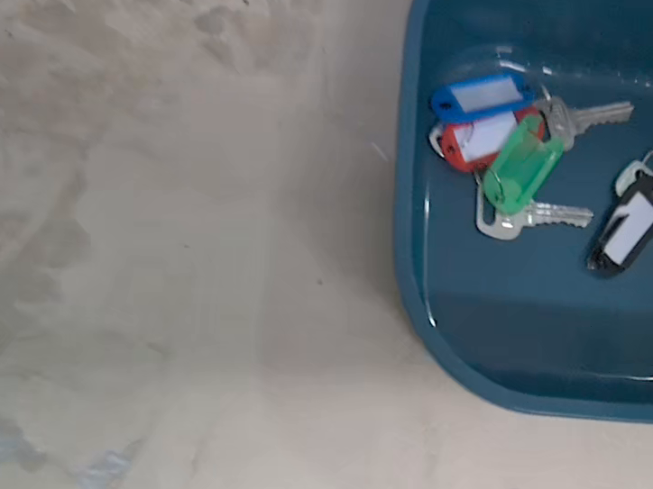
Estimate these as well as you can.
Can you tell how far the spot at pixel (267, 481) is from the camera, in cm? approximately 23.2 centimetres
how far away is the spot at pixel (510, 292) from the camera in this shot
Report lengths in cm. approximately 24.3 centimetres
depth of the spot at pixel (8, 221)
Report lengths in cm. approximately 26.0 centimetres
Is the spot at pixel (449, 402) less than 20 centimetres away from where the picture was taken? no
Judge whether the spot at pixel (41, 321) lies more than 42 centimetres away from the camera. no
